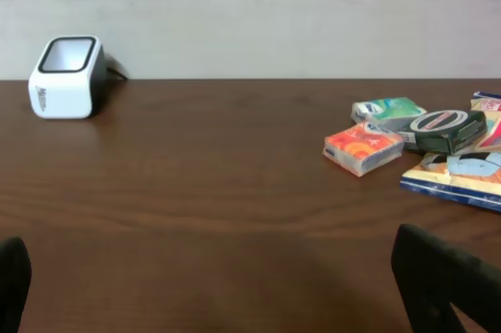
**Can the hand, opened 4 cm, get around the orange Kleenex tissue pack at [365, 146]?**
no

**What's the white barcode scanner at [68, 75]'s width? A rough figure will do.**
around 11 cm

**Which is closer to the camera if you compare the white barcode scanner at [68, 75] and the orange Kleenex tissue pack at [365, 146]?**
the orange Kleenex tissue pack

